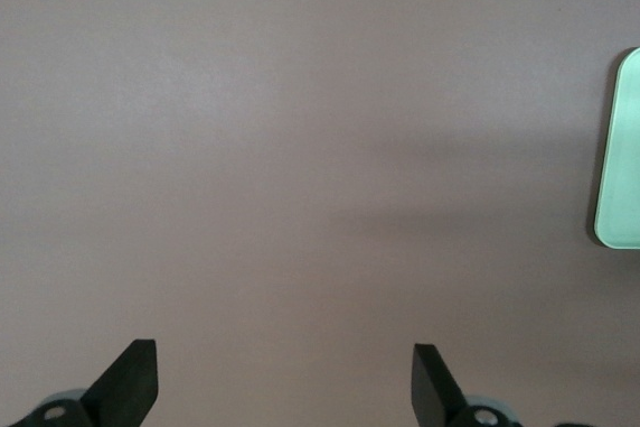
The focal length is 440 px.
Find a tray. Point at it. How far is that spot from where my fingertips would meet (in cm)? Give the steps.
Where the fingertips would meet: pixel (285, 368), depth ≈ 16.4 cm
Tray: pixel (630, 221), depth ≈ 59.3 cm
Ahead = object depth − fingertip depth = 59.3 − 16.4 = 42.9 cm
Right of the fingertips ≈ 44.9 cm
Down from the fingertips ≈ -3.9 cm
Distance = √(ahead² + right² + down²) = √(42.9² + 44.9² + (-3.9)²) = 62.2 cm
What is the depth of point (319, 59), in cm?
55.3
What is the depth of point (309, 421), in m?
0.650
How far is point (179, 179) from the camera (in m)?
0.580
